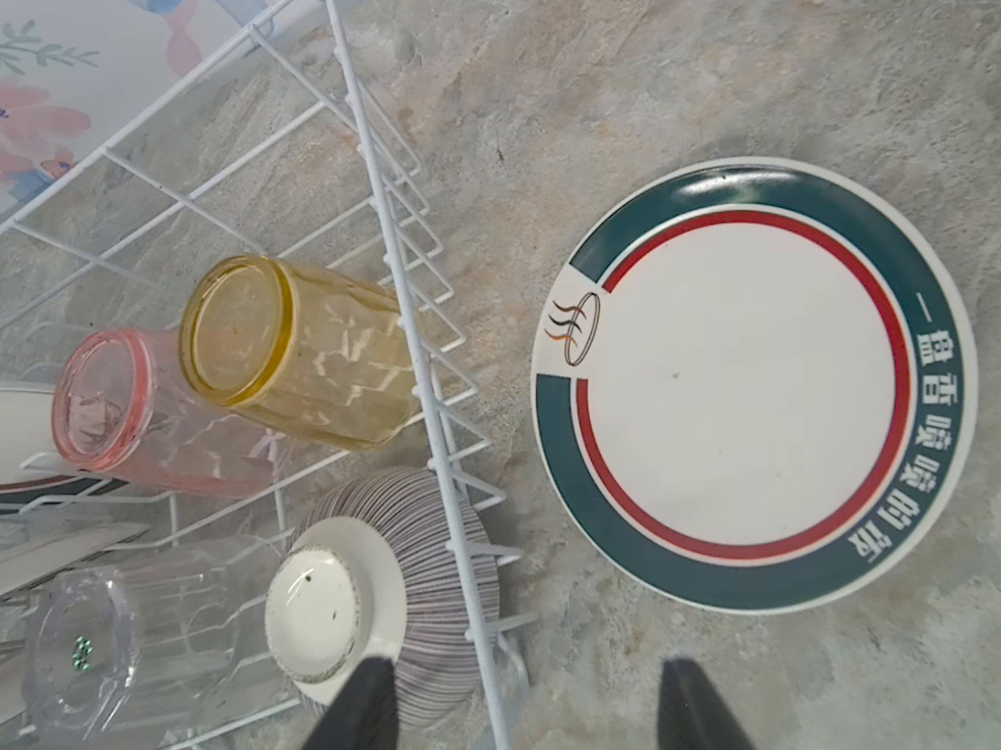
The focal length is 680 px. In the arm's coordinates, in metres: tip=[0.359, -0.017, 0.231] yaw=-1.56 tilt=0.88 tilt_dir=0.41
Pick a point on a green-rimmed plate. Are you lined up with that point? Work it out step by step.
Green-rimmed plate: pixel (752, 385)
Spot straight below the gripper: (737, 599)
Error right in the image ≈ 0.013 m
Error up in the image ≈ 0.079 m
Image right, in the arm's axes = (cos(yaw), sin(yaw)) = (cos(-1.56), sin(-1.56)) = (0.011, -1.000)
Image up, in the arm's axes = (-sin(yaw), cos(yaw)) = (1.000, 0.011)
Move = error right × image right + error up × image up = 0.013 × (0.011, -1.000) + 0.079 × (1.000, 0.011) = (0.079, -0.012) m
Goal = tip + move = (0.359, -0.017) + (0.079, -0.012) = (0.438, -0.029) m
Length of the move = √(0.079² + (-0.012)²) = 0.080 m
Lined up (within 0.02 m)? 0.080 ≥ 0.02, so no
